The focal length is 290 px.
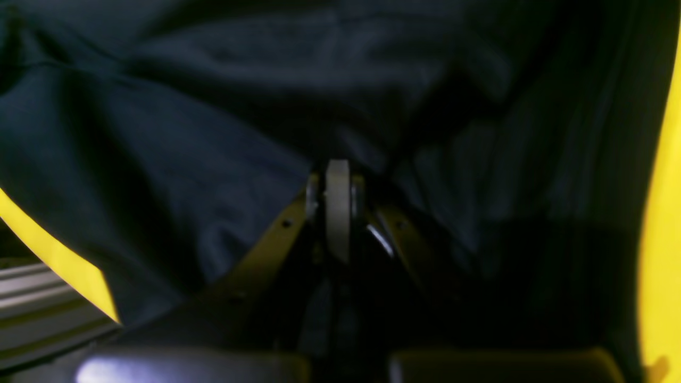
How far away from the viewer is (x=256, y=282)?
6.1cm

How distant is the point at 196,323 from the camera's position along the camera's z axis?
0.167 feet

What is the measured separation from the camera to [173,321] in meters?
0.05

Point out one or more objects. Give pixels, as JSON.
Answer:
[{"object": "grey table rail", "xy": [38, 297]}, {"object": "dark fabric", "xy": [186, 160]}]

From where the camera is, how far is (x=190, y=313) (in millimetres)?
54

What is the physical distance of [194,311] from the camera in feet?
0.18

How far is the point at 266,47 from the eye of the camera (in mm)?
143

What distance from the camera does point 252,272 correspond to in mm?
65

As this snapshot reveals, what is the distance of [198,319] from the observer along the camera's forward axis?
5.2 cm
